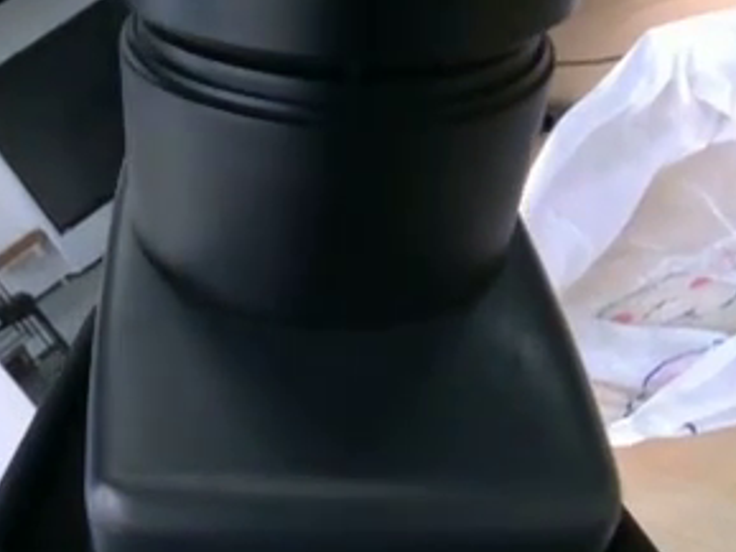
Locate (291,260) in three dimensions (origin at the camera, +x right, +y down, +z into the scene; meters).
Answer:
(-0.006, -0.001, 0.065)

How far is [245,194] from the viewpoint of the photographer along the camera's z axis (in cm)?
6.3

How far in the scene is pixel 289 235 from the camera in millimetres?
64

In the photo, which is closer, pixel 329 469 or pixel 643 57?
pixel 329 469

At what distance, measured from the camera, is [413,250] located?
0.220 ft

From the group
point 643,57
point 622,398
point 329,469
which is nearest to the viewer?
point 329,469

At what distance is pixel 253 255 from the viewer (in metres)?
0.066

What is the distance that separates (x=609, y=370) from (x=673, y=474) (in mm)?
107

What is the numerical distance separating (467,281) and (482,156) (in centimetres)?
1.1

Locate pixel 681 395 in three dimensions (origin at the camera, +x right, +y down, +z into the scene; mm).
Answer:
(145, 58, 421)

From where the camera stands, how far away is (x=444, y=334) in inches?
2.77

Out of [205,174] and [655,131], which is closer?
[205,174]

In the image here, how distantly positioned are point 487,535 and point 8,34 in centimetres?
508.9

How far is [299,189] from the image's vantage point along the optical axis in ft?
0.205

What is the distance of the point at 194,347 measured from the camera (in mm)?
65

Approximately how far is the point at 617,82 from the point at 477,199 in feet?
1.922

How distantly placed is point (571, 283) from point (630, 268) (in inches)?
1.61

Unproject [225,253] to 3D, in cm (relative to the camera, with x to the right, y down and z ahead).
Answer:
(-1.2, -0.2, 6.6)

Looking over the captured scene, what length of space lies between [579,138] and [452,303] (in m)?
0.568

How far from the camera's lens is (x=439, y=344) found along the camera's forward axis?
0.069m

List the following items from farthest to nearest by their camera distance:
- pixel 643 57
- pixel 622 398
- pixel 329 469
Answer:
pixel 643 57 > pixel 622 398 > pixel 329 469

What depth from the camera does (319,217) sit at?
0.064 metres

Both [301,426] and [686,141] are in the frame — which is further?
[686,141]
